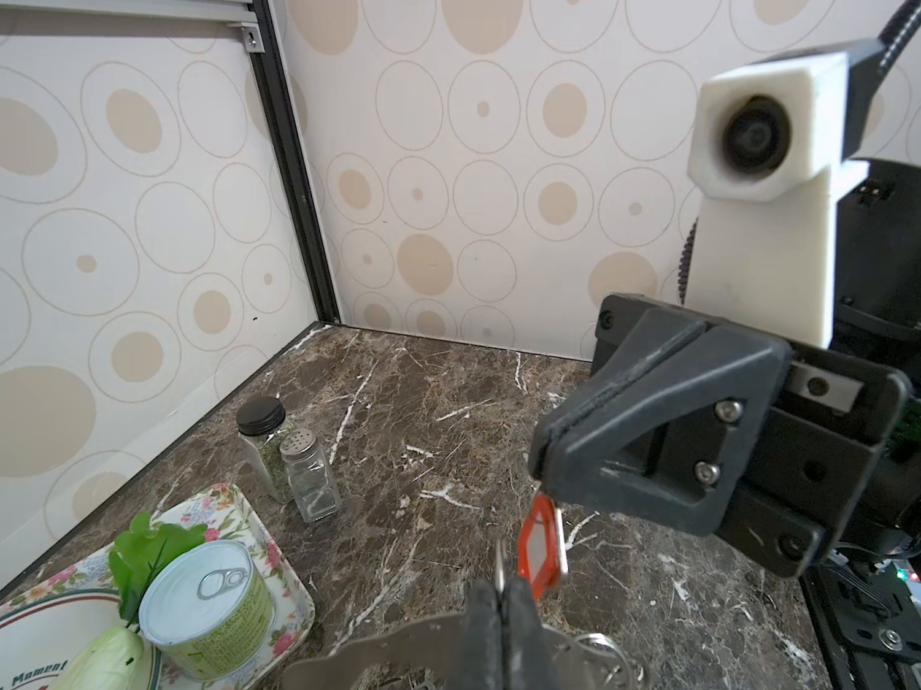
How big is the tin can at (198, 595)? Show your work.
Actual span ≈ 9.3 cm
Edge pixels: (168, 565), (255, 652)
Span in the image = √((255 − 168)² + (652 − 565)²) = 123 px
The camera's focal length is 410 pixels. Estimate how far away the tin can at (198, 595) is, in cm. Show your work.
Distance = focal length × actual span ÷ span in the image = 410 × 9.3 ÷ 123 = 31.0 cm
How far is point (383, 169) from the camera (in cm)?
65.0
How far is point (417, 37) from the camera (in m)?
0.55
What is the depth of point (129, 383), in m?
0.49
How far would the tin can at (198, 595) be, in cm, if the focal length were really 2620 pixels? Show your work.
Distance = focal length × actual span ÷ span in the image = 2620 × 9.3 ÷ 123 = 198.1 cm
